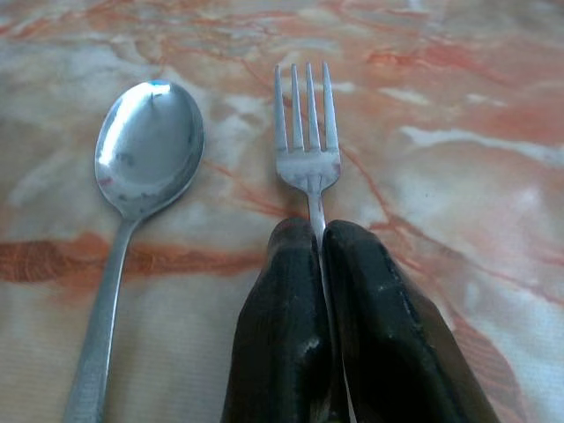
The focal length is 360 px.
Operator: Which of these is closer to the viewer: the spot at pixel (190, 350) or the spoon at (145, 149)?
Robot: spot at pixel (190, 350)
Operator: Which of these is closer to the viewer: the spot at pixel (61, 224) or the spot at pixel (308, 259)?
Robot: spot at pixel (308, 259)
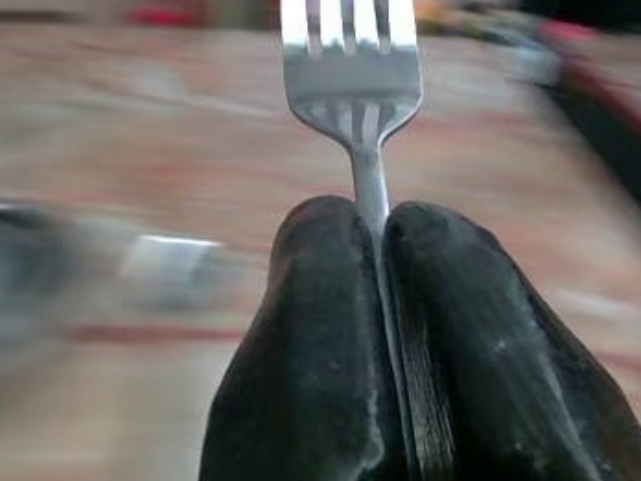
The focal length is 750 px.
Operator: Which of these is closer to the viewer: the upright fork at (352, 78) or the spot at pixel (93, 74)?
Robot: upright fork at (352, 78)
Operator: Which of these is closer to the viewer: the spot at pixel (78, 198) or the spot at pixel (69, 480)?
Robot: spot at pixel (69, 480)
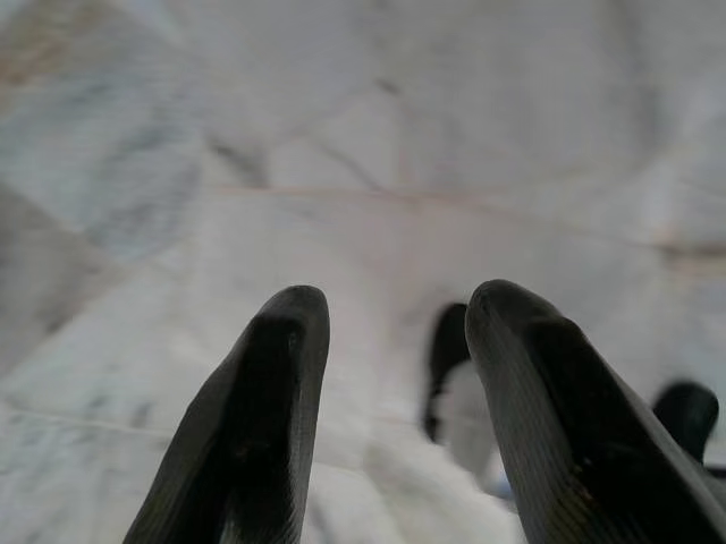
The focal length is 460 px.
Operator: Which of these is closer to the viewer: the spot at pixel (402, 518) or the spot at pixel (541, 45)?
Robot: spot at pixel (402, 518)
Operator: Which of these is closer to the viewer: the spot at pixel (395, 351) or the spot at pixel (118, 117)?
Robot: spot at pixel (395, 351)
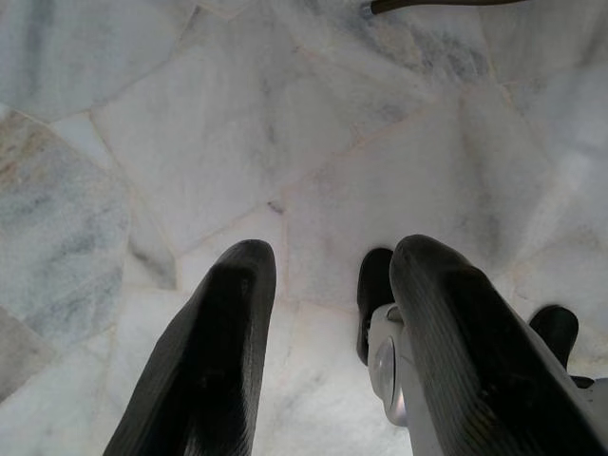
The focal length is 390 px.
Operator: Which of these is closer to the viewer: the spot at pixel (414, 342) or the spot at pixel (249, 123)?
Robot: spot at pixel (414, 342)
